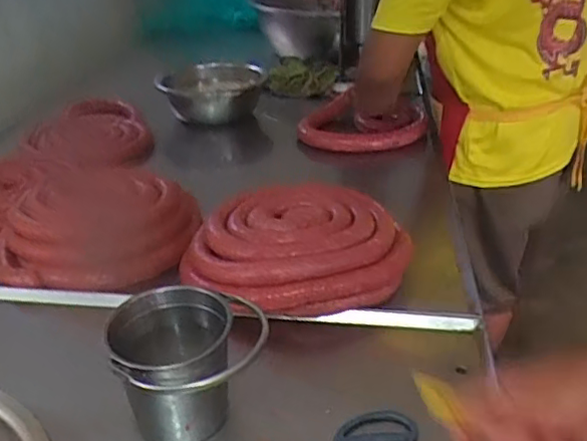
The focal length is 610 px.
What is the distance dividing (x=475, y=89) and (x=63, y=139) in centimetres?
88.0

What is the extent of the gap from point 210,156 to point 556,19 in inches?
34.59

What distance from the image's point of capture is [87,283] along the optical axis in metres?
0.919

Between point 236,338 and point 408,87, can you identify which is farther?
point 408,87

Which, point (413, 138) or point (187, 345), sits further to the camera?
point (413, 138)

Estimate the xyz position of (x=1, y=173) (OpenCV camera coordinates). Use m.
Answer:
(-0.559, -0.090, 1.167)

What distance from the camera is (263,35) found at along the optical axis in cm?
177.9

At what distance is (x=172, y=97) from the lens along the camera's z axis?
1.417 m

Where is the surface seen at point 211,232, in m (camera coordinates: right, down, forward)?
(-0.121, 0.018, 0.895)

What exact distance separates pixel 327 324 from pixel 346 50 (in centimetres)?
93.3

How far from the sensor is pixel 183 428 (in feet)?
2.165

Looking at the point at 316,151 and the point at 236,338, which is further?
the point at 316,151

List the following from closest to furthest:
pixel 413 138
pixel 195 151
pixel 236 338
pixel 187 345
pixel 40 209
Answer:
pixel 187 345
pixel 236 338
pixel 40 209
pixel 413 138
pixel 195 151

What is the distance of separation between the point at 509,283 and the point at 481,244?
196 mm

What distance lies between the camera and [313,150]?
1383 mm

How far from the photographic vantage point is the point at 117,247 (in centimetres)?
92.4

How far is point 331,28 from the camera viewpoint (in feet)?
4.918

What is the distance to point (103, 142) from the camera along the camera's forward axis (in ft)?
4.419

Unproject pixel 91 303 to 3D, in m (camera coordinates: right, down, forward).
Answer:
(-0.286, 0.118, 0.863)

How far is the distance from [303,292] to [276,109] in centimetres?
94.4

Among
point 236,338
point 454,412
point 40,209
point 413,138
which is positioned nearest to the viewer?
point 454,412

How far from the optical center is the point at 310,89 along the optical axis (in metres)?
1.570

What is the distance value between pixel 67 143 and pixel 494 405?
3.811 feet
